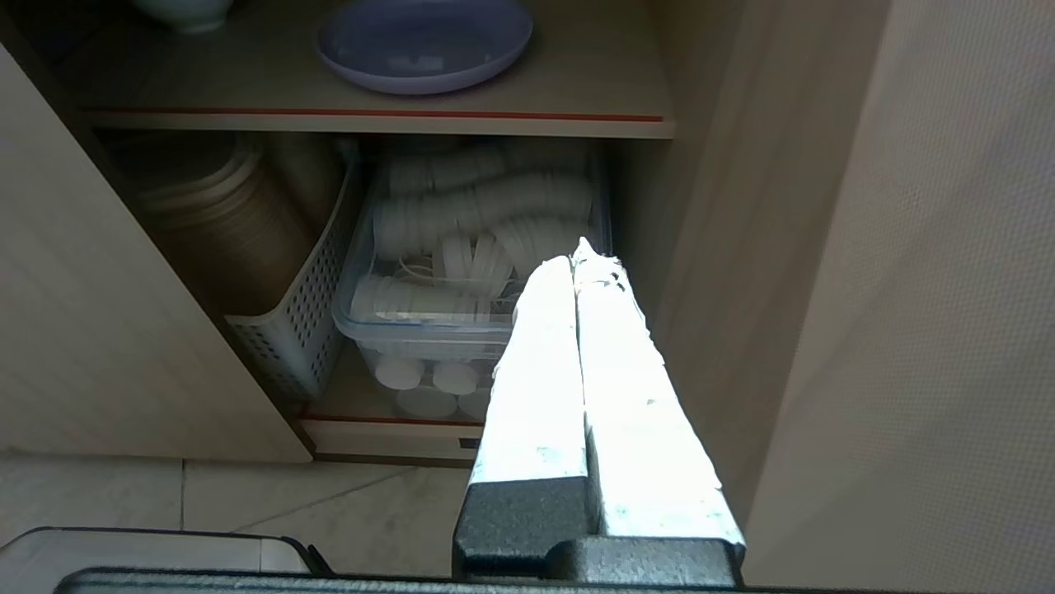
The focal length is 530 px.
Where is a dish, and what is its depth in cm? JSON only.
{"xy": [425, 40], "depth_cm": 52.2}
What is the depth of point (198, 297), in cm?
45.6
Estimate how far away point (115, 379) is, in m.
0.55
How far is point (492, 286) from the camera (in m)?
0.62
